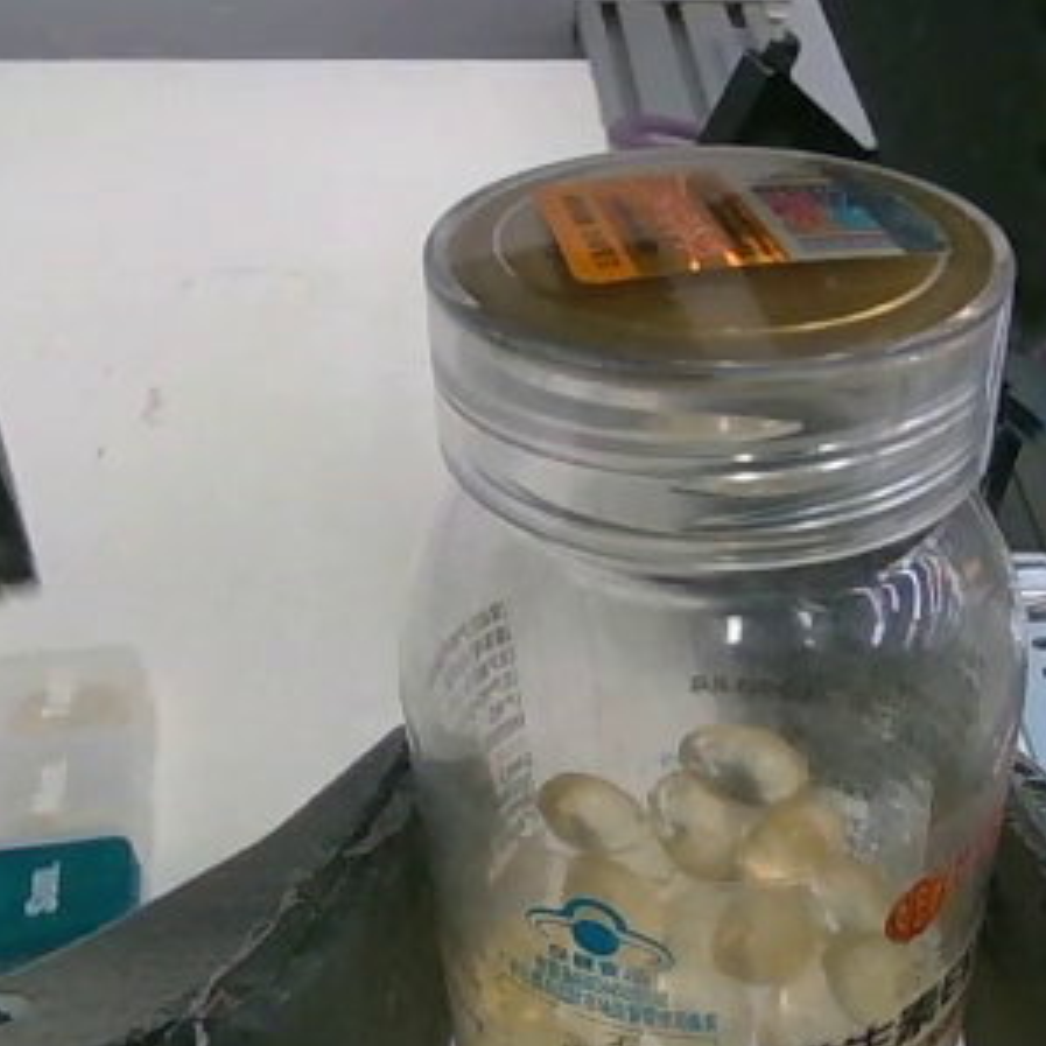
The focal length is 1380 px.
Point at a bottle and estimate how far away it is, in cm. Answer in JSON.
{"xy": [718, 645], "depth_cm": 8.9}
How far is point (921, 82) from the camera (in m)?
0.122
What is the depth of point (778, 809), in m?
0.095
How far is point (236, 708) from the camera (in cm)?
38.4
